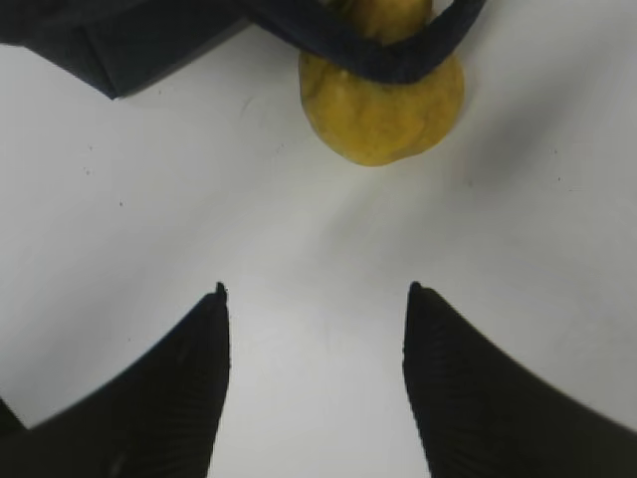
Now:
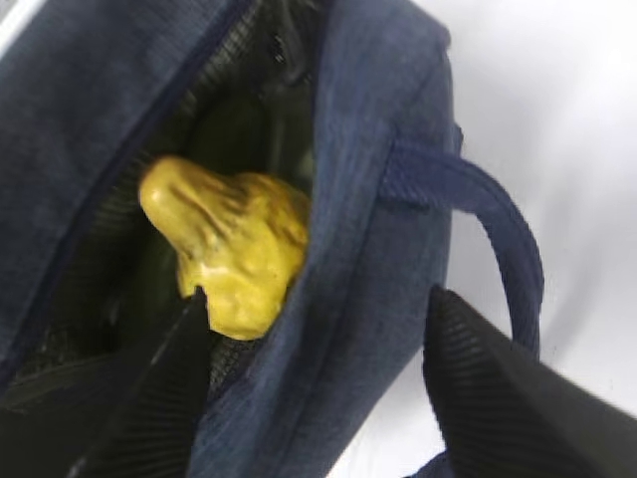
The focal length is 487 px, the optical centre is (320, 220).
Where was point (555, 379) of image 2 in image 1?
on the gripper
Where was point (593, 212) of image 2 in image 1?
out of view
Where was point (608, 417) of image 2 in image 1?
on the gripper
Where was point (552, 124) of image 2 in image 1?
out of view
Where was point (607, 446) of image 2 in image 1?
on the gripper
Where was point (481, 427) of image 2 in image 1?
on the gripper
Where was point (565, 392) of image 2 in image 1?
on the gripper
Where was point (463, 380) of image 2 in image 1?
on the gripper
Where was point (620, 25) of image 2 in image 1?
out of view
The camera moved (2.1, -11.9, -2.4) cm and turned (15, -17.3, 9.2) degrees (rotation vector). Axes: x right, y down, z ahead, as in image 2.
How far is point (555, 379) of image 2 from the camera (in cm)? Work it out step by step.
Match in image 1: it moves with the camera, so can't triangulate
Depth ≈ 8.1 cm
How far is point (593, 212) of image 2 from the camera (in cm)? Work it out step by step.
Match in image 1: out of view, so can't triangulate
Depth ≈ 26.4 cm
